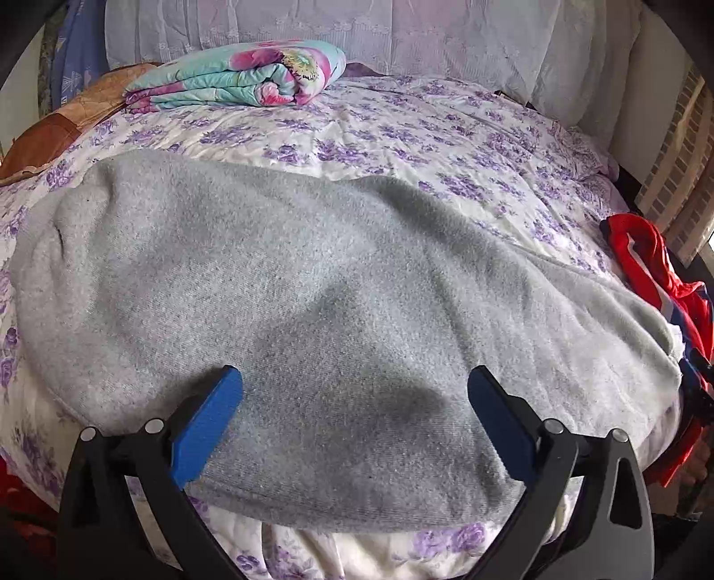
Query: Looking at this photo, is the spot at 219,132 or the spot at 237,241 farther from where the picture was taken?
Result: spot at 219,132
Query: Estimate the camera's range to the spot at 455,235. Report lengths in metres. Digits only.
Result: 0.186
Query: Checking: how far is the spot at 383,456 from my camera right now (metres)? Digits only.
Result: 0.099
Query: Which has more distance from the camera: the spot at 330,388 or the spot at 510,458?
Result: spot at 330,388
Query: Give me the range from the camera to the spot at 412,64. Report lengths in metres. Digits only.
Result: 0.597
Query: Between the spot at 510,458 and the spot at 330,388, what's the distance (metres)? Digits only.
Result: 0.076
